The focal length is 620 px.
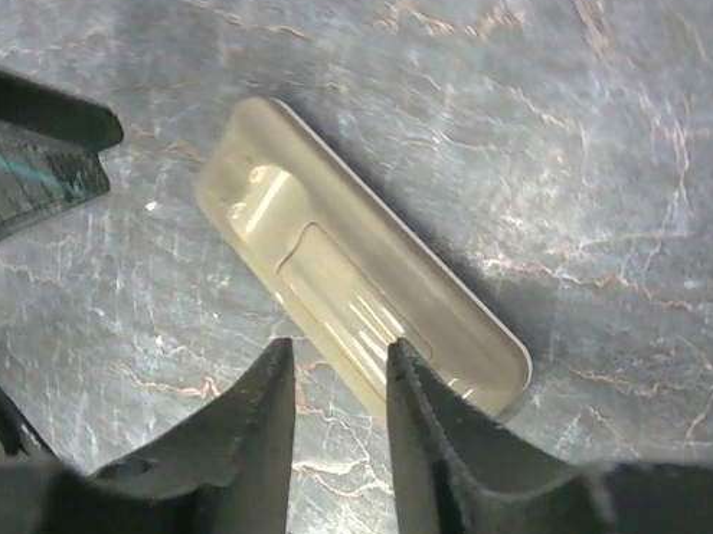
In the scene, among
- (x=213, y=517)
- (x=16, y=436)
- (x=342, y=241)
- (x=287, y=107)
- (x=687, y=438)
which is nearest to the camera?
(x=213, y=517)

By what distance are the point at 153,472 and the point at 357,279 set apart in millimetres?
118

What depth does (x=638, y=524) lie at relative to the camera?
32 mm

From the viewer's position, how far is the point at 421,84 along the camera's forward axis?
192mm

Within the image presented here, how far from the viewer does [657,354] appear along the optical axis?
0.162m

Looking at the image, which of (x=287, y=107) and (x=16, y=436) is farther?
(x=16, y=436)

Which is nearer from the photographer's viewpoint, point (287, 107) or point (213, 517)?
point (213, 517)

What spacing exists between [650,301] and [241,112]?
5.49 inches

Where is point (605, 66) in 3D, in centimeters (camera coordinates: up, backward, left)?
(5.2, -16.3, -6.5)

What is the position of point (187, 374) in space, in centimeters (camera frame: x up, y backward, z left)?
(-4.6, -26.4, 7.2)

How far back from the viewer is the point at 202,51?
242mm

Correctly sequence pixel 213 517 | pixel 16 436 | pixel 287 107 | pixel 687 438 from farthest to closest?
1. pixel 16 436
2. pixel 287 107
3. pixel 687 438
4. pixel 213 517

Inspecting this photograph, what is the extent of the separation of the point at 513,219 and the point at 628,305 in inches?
1.53

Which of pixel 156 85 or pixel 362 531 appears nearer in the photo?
pixel 362 531

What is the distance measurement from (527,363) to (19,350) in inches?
11.47

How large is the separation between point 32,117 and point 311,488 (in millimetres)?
161

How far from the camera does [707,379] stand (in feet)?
0.511

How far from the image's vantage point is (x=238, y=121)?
212 mm

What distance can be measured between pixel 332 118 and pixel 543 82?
71mm

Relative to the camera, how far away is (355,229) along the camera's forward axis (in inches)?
7.41

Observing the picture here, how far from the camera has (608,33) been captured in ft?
0.530

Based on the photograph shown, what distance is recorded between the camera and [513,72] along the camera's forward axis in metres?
0.176

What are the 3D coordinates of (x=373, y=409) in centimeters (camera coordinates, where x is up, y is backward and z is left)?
(-4.4, -19.1, -0.5)
